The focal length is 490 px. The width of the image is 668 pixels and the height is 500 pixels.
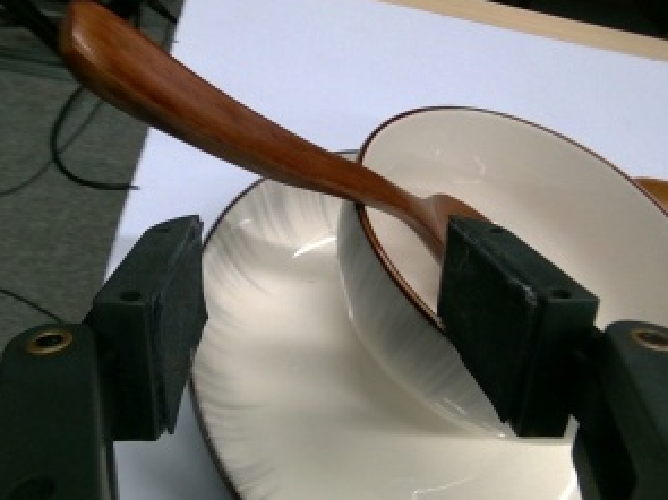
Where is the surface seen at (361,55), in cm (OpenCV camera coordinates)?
(1.7, -12.8, 32.7)

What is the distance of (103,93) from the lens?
0.076m

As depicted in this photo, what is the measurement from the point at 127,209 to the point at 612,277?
18.9 cm

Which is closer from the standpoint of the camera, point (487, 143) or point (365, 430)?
point (365, 430)

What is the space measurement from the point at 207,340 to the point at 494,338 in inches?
3.76

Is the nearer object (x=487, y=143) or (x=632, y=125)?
(x=487, y=143)

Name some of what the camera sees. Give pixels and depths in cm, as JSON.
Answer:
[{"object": "white bowl", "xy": [558, 209], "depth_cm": 19.6}, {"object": "wooden spoon", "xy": [198, 107], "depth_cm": 8.8}, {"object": "white plate", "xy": [286, 356], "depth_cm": 17.2}]

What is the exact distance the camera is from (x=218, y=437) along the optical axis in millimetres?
131

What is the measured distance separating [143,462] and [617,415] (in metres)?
0.133

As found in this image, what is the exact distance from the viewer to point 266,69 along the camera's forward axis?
289 mm

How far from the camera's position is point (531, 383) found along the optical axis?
78mm

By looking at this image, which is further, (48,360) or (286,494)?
(286,494)

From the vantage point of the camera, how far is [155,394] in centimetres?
7.6

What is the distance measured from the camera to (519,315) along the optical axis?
7.8 cm

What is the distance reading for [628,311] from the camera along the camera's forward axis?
0.573 feet

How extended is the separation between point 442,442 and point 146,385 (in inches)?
4.83

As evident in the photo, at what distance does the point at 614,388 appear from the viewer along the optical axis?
0.067 metres

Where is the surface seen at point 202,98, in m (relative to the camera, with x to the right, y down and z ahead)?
(-0.024, -0.028, 0.089)
